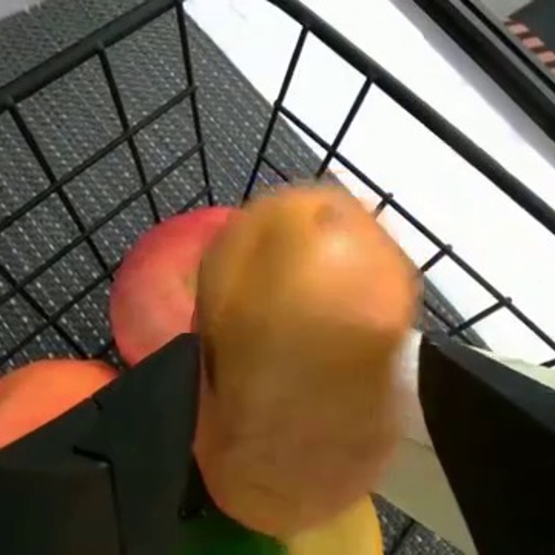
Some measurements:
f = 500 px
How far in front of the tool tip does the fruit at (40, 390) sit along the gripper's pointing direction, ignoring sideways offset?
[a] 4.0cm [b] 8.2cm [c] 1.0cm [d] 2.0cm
a
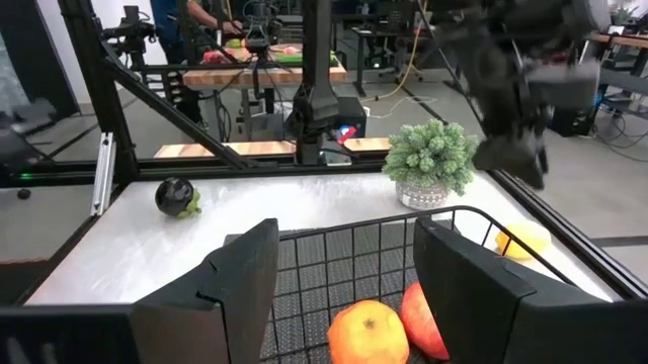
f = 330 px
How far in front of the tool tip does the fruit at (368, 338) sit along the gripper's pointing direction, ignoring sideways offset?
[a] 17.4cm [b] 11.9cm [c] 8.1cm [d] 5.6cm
b
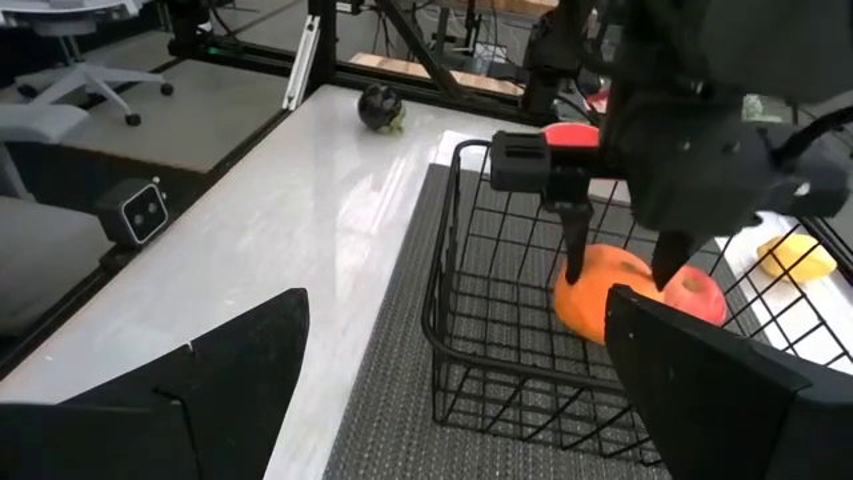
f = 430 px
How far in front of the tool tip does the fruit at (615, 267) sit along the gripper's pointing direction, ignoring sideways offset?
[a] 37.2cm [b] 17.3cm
b
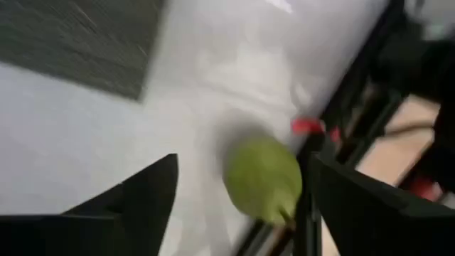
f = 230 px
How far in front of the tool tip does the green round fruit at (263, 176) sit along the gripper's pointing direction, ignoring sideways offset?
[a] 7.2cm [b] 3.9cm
a
